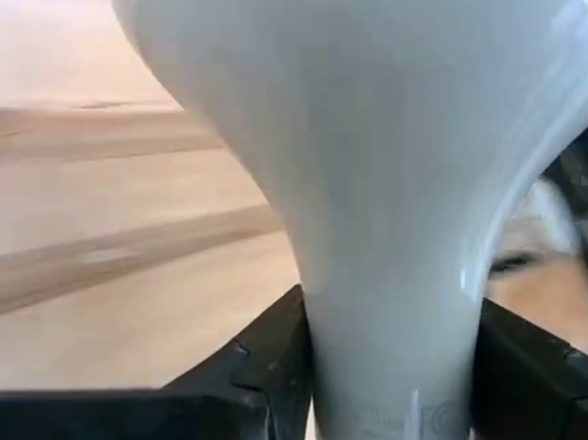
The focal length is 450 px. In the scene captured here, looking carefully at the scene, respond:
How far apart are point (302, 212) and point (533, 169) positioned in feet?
0.114

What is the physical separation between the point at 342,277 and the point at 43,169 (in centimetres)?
10.7

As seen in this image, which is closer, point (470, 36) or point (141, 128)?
point (470, 36)

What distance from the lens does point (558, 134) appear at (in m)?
0.059

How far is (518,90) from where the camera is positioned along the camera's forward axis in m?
0.053

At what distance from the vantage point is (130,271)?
141 millimetres

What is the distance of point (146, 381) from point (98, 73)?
106 millimetres

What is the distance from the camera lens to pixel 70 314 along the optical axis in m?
0.125

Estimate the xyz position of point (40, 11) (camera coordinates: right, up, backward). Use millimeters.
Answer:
(-84, 70, -157)

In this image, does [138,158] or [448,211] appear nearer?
[448,211]

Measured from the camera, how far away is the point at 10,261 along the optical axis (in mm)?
121

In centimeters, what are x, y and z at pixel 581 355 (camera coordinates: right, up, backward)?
(4.4, -2.1, -6.4)

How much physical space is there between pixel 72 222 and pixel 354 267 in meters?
0.100

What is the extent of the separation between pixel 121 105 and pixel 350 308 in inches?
5.02

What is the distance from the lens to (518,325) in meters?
0.076

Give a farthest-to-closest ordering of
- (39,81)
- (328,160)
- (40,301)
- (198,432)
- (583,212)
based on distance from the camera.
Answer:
1. (583,212)
2. (39,81)
3. (40,301)
4. (328,160)
5. (198,432)

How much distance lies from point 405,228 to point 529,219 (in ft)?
1.292

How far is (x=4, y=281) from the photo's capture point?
119mm

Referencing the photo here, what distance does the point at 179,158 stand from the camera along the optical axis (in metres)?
0.170

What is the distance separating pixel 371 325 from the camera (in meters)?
0.070

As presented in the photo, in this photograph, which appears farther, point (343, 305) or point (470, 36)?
point (343, 305)

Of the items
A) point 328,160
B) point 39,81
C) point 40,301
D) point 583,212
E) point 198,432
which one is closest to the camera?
point 198,432

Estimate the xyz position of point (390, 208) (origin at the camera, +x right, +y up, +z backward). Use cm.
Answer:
(1.4, 0.2, -6.2)
